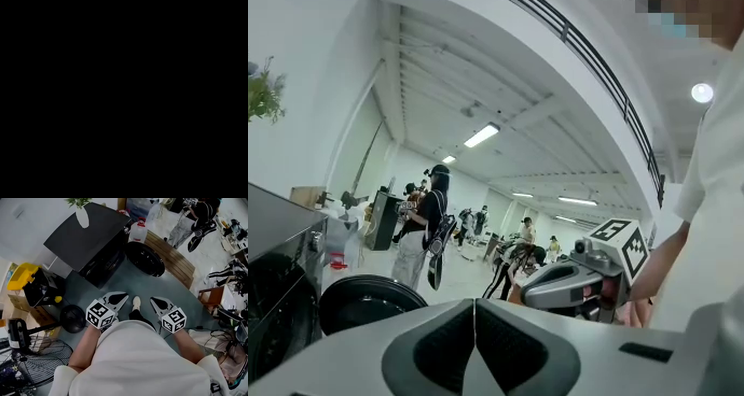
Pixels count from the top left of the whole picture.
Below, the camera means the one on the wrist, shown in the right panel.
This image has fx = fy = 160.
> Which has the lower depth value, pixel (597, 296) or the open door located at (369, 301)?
pixel (597, 296)
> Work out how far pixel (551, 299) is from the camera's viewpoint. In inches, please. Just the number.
6.4
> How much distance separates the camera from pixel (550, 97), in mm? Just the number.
1786
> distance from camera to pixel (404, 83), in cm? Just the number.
222.6
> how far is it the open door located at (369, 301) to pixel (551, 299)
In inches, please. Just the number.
24.4
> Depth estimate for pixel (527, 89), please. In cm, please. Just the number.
184.6
